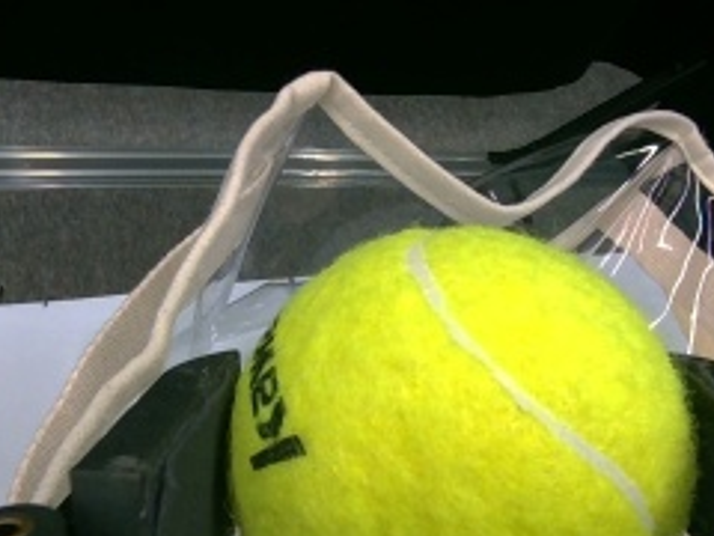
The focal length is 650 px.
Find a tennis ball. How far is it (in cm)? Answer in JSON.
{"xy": [462, 477], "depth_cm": 7.0}
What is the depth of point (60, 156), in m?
1.143
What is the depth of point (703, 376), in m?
0.090
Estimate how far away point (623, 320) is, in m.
0.082
